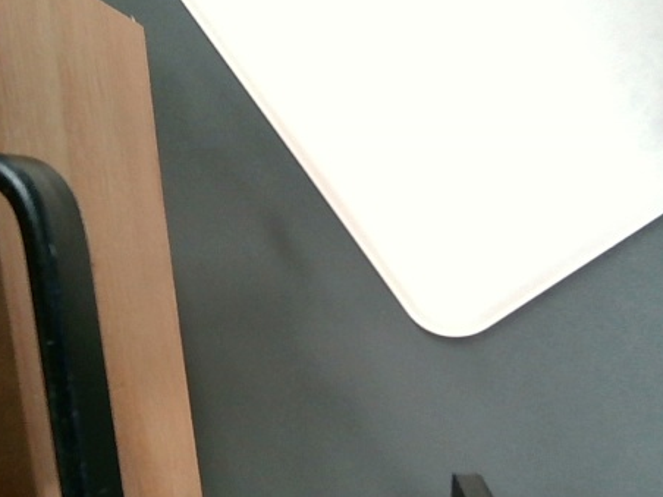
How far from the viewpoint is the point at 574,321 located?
1.133 feet

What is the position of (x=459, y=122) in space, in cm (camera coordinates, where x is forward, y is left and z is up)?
(35.3, -7.8, 7.6)

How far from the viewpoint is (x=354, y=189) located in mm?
370

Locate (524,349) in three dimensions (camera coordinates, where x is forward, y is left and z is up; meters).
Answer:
(0.353, -0.121, -0.064)

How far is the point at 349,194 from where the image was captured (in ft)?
1.215

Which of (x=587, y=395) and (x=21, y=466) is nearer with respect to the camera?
(x=21, y=466)

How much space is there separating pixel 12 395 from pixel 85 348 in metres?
0.040

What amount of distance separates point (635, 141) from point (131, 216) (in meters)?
0.282

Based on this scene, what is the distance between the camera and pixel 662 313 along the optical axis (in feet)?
1.095

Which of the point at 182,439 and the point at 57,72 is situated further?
the point at 182,439

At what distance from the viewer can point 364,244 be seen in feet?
1.214

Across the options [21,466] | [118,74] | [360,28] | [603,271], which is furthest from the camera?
[360,28]

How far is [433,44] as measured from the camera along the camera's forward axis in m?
0.355

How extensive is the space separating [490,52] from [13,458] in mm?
323

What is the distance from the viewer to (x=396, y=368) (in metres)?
0.373

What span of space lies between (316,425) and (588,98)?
269mm

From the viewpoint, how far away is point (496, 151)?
349 millimetres

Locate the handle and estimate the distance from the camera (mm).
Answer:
(75, 378), 112 mm
